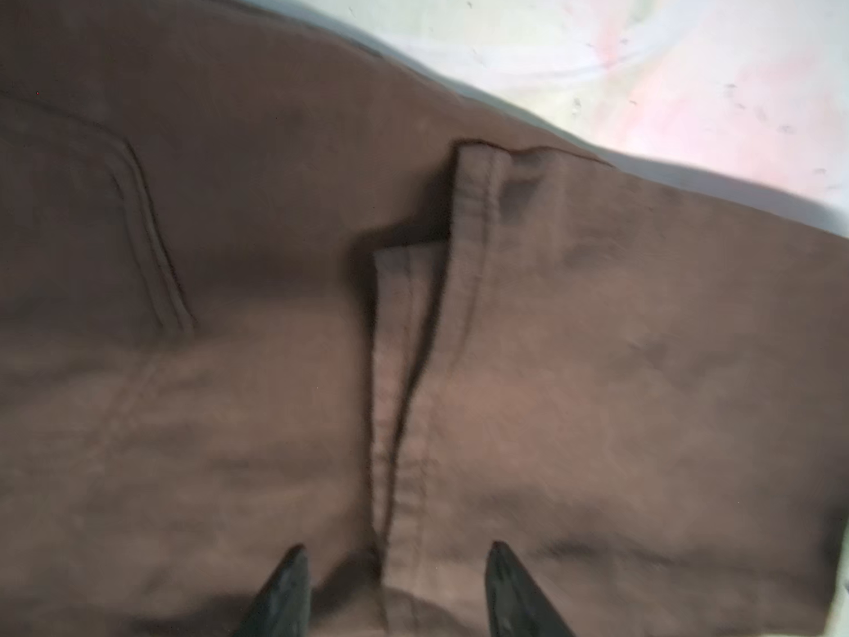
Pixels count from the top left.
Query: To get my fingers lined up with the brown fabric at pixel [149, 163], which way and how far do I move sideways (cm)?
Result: 8.7 left
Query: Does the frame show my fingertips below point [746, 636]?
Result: no
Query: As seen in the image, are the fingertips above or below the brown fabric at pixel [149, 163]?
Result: below
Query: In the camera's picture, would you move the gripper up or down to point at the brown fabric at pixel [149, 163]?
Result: up
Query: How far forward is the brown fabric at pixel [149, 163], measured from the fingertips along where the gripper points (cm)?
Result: 8.8
